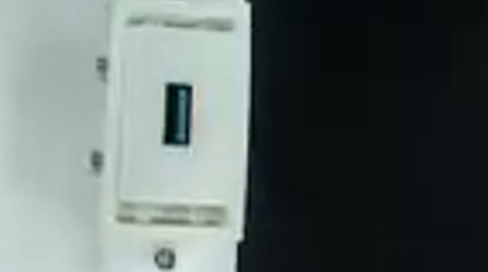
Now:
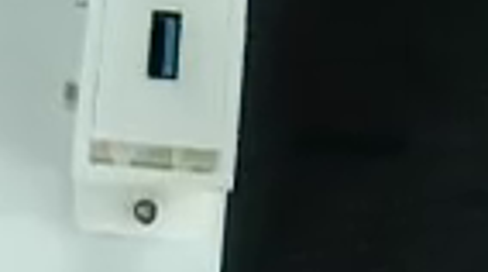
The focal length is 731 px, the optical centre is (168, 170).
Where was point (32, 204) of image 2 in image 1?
[64, 257]
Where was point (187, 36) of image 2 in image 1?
[197, 105]
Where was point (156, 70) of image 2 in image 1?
[171, 137]
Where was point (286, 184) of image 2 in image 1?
[291, 227]
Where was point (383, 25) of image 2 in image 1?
[374, 76]
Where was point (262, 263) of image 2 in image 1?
out of view
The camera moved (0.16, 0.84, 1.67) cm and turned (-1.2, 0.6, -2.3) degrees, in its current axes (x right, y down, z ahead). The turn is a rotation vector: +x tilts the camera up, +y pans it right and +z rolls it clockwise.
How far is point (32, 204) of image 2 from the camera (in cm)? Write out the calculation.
In image 1: (64, 257)
Lens distortion: small
Corrected for the turn = (64, 257) rotated by (1.2, -0.6, 2.3) degrees = (53, 237)
Disparity in y = 237 - 204 = 33 px
Pixels from centre = 237 - 170 = 67 px
Depth = (focal length * move down - pixels from centre * move ahead) / disparity = (731 * 0.84 - 67 * 1.67) / 33 = (614.04 - 111.89) / 33 = 502.15 / 33 = 15.2 cm
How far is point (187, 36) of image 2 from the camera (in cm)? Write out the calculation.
In image 1: (197, 105)
Lens distortion: small
Corrected for the turn = (197, 105) rotated by (1.2, -0.6, 2.3) degrees = (192, 91)
Disparity in y = 91 - 36 = 55 px
Pixels from centre = 91 - 170 = -79 px
Depth = (focal length * move down - pixels from centre * move ahead) / disparity = (731 * 0.84 - (-79) * 1.67) / 55 = (614.04 - (-131.93)) / 55 = 745.97 / 55 = 13.6 cm
